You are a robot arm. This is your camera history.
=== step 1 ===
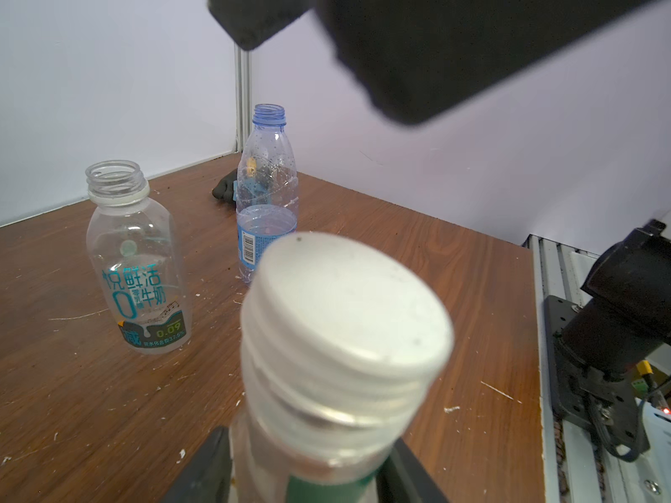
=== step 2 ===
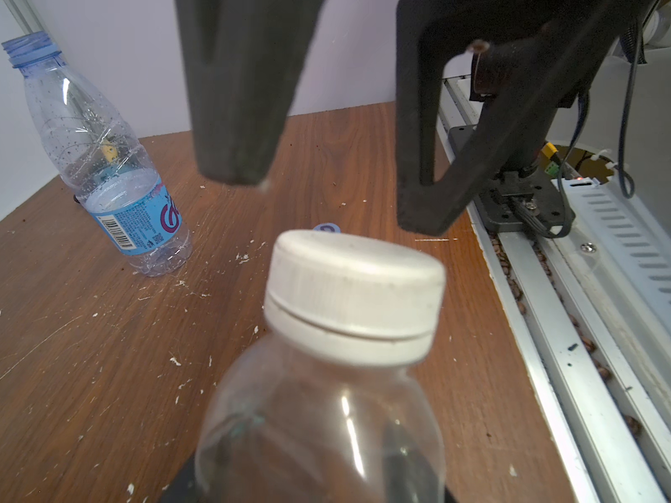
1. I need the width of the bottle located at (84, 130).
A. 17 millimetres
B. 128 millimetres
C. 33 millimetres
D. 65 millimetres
D.
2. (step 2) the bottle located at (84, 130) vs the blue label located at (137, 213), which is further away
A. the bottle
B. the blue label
B.
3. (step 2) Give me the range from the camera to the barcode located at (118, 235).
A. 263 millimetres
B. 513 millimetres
A.
